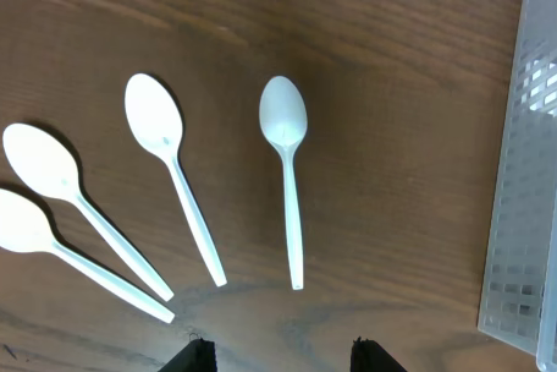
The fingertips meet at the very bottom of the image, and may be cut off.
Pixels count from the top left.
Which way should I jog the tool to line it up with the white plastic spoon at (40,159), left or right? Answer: Left
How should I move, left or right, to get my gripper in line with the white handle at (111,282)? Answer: Left
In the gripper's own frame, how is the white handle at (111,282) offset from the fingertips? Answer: Left 12.3 cm, down 9.7 cm and forward 17.1 cm
